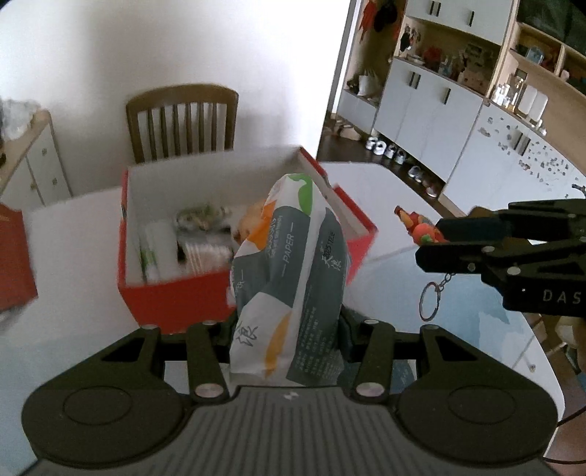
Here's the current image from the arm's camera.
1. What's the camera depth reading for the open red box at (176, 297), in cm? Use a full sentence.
Along the camera's viewing axis, the open red box at (176, 297) is 23.6 centimetres out.
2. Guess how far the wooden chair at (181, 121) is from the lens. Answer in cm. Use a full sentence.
The camera sees the wooden chair at (181, 121) at a depth of 100.3 centimetres.
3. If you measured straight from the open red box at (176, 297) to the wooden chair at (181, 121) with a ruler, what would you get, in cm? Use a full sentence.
The direct distance between the open red box at (176, 297) and the wooden chair at (181, 121) works out to 100.9 centimetres.
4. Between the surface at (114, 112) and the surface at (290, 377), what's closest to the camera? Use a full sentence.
In this photo, of the surface at (114, 112) and the surface at (290, 377), the one closer to the camera is the surface at (290, 377).
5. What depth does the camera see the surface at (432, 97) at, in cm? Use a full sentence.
From the viewpoint of this photo, the surface at (432, 97) is 177.6 centimetres away.
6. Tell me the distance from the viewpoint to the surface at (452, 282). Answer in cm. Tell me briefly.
The surface at (452, 282) sits 41.6 centimetres from the camera.
